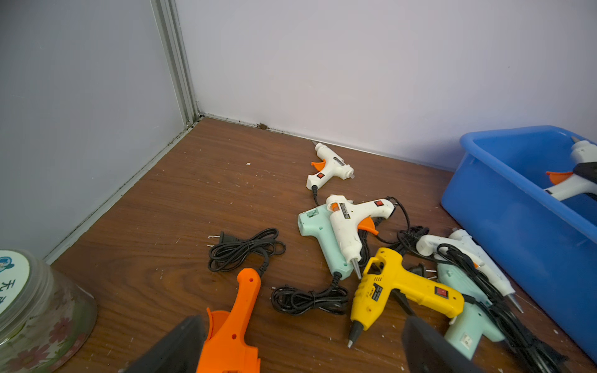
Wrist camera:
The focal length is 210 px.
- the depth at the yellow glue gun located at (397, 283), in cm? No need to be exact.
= 26
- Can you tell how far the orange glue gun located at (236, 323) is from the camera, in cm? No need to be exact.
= 22
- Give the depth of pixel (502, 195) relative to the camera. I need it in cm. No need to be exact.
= 31
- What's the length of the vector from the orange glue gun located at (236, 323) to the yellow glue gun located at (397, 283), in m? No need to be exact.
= 0.20
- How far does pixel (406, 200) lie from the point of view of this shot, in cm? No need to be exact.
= 42
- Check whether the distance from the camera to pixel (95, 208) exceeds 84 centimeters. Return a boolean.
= False
